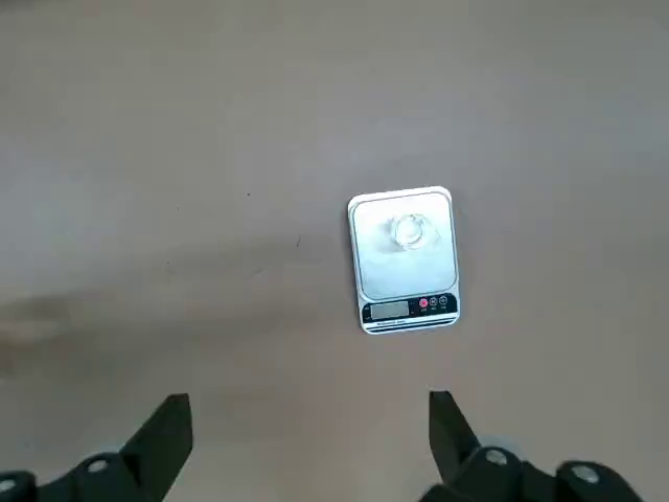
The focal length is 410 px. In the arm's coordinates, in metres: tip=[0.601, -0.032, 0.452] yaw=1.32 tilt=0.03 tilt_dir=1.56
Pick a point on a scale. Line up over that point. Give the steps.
Scale: pixel (402, 232)
Where the gripper would land: (323, 257)
Gap right in the picture: about 0.110 m
Gap up in the picture: about 0.037 m
Picture right, in the arm's axes = (cos(yaw), sin(yaw)) = (cos(1.32), sin(1.32)) = (0.248, 0.969)
Picture up, in the arm's axes = (-sin(yaw), cos(yaw)) = (-0.969, 0.248)
Move = gap right * picture right + gap up * picture up = 0.110 * (0.248, 0.969) + 0.037 * (-0.969, 0.248) = (-0.009, 0.116) m
Goal = tip + move = (0.601, -0.032) + (-0.009, 0.116) = (0.592, 0.084) m
Distance to move = sqrt((-0.009)^2 + 0.116^2) = 0.116 m
Already lined up (within 0.02 m)? 0.116 >= 0.02, so no
